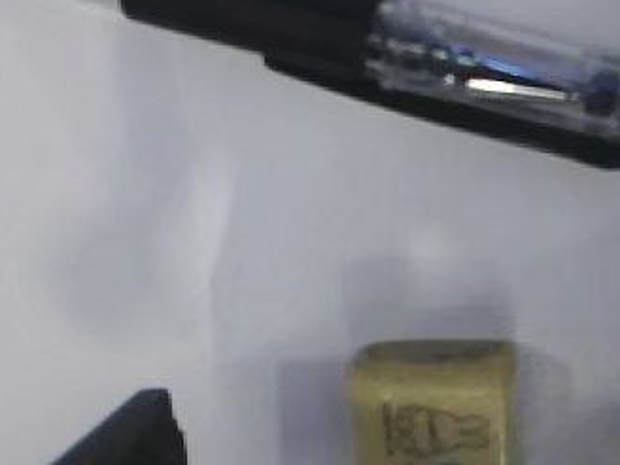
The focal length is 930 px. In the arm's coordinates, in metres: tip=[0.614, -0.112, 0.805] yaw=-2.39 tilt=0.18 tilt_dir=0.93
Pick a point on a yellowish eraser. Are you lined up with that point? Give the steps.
Yellowish eraser: at (435, 433)
Where the gripper would land: (423, 411)
Error right in the picture ≈ 0.001 m
Error up in the picture ≈ -0.001 m
Picture right, in the arm's axes = (cos(yaw), sin(yaw)) = (cos(-2.39), sin(-2.39)) = (-0.731, -0.683)
Picture up, in the arm's axes = (-sin(yaw), cos(yaw)) = (0.683, -0.731)
Move = error right × picture right + error up × picture up = 0.001 × (-0.731, -0.683) + (-0.001) × (0.683, -0.731) = (-0.001, 0.000) m
New position = tip + move = (0.614, -0.112) + (-0.001, 0.000) = (0.613, -0.112) m
Length of the move = √((-0.001)² + 0.000²) = 0.001 m
Lined up (within 0.02 m)? 0.001 < 0.02, so yes
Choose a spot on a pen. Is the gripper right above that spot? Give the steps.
Pen: at (431, 63)
Where the gripper would land: (423, 411)
Error right in the picture ≈ -0.001 m
Error up in the picture ≈ 0.045 m
Picture right, in the arm's axes = (cos(yaw), sin(yaw)) = (cos(-2.39), sin(-2.39)) = (-0.731, -0.683)
Picture up, in the arm's axes = (-sin(yaw), cos(yaw)) = (0.683, -0.731)
Move = error right × picture right + error up × picture up = -0.001 × (-0.731, -0.683) + 0.045 × (0.683, -0.731) = (0.031, -0.032) m
New position = tip + move = (0.614, -0.112) + (0.031, -0.032) = (0.645, -0.144) m
Length of the move = √(0.031² + (-0.032)²) = 0.045 m
Lined up (within 0.02 m)? 0.045 ≥ 0.02, so no
